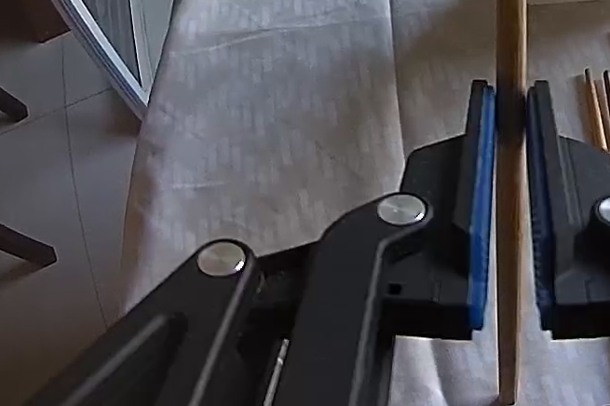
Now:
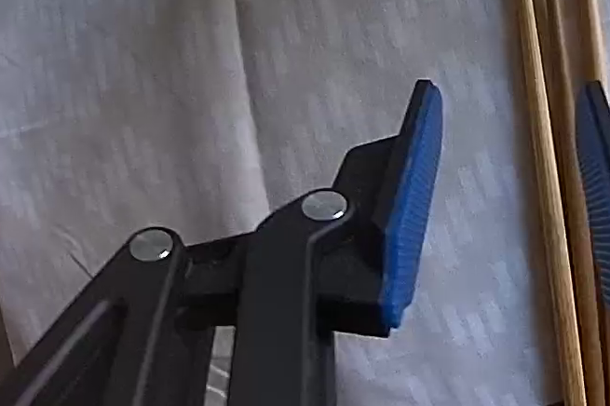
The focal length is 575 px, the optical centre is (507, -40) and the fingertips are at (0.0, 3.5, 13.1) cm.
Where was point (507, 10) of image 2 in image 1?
[585, 128]
